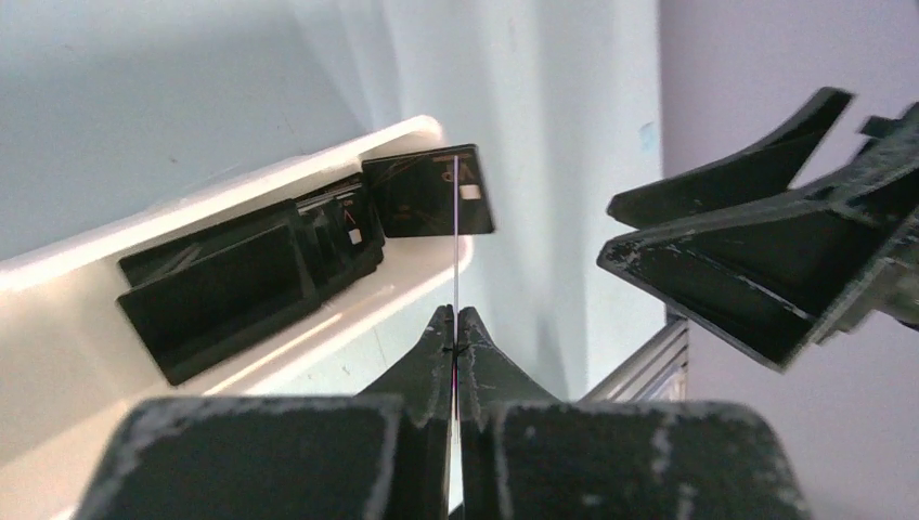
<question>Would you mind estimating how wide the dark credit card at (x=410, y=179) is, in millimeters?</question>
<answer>52 mm</answer>
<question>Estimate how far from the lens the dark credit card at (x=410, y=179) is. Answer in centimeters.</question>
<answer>28.3 cm</answer>
